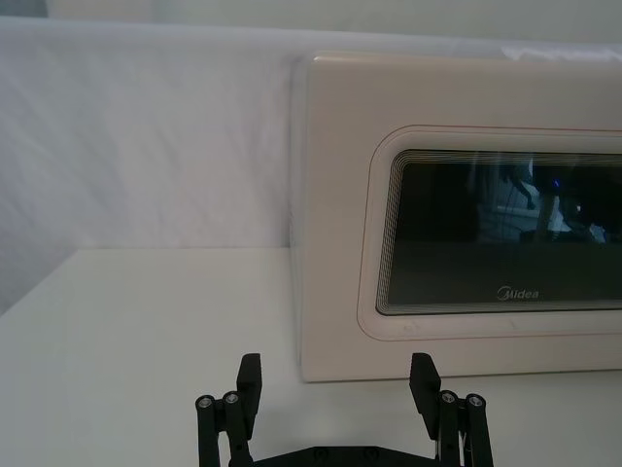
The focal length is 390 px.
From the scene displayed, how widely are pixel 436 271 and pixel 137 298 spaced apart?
0.333 m

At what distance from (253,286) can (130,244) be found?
0.205 meters

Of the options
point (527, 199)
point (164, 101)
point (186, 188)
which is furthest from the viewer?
point (186, 188)

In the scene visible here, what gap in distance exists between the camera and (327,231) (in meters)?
0.252

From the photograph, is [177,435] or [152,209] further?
[152,209]

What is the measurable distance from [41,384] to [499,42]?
0.634 metres

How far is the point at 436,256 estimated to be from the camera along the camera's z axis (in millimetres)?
273

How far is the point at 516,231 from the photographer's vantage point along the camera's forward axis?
27.0 cm

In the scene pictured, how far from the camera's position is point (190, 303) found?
43.6cm

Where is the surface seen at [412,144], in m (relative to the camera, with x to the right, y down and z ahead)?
(0.059, -0.054, 0.233)

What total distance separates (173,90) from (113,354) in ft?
1.025

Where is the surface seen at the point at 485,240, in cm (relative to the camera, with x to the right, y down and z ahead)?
(12.1, 0.5, 27.1)

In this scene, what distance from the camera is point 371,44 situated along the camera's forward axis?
0.485 m

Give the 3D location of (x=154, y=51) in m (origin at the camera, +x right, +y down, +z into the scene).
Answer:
(-0.190, -0.216, 0.453)

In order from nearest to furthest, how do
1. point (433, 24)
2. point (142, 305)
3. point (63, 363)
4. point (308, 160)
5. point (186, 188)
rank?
1. point (308, 160)
2. point (63, 363)
3. point (142, 305)
4. point (186, 188)
5. point (433, 24)

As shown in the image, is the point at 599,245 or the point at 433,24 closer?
the point at 599,245

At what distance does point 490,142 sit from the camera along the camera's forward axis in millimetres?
237

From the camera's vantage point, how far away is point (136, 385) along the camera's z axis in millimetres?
324

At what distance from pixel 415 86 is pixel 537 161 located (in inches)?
3.92

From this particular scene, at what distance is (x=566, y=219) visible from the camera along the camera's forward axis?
26.9 cm

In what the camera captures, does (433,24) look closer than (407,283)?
No

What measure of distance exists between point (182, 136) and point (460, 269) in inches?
15.12

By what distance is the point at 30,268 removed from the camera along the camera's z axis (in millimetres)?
540
